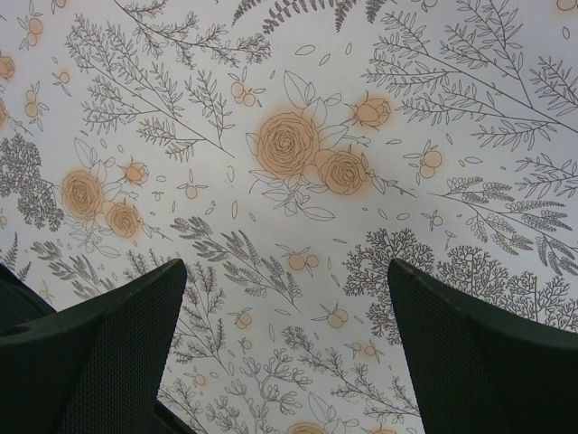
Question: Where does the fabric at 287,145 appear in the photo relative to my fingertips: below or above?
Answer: Above.

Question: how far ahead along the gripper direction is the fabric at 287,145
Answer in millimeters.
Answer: Approx. 102 millimeters.

